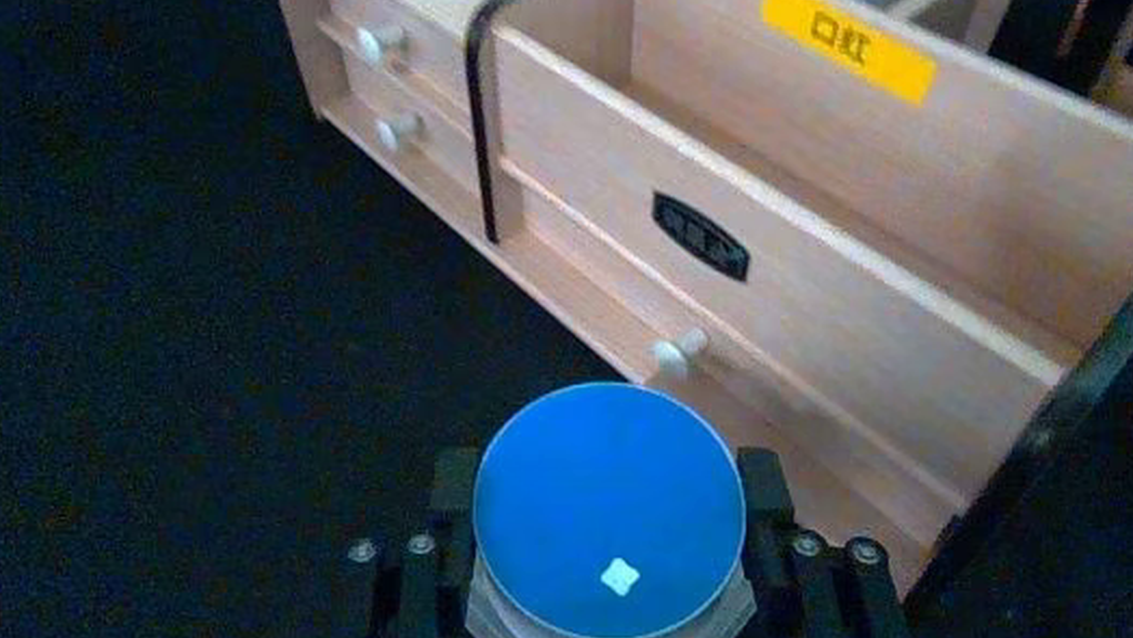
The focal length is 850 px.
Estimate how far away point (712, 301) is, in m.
0.217
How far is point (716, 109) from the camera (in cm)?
26.5
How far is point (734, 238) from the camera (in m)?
0.197
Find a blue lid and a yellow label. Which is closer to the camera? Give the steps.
Blue lid: pixel (608, 509), depth ~ 14.9 cm
Yellow label: pixel (824, 29), depth ~ 21.9 cm
Depths: 14.9 < 21.9
Closer: blue lid
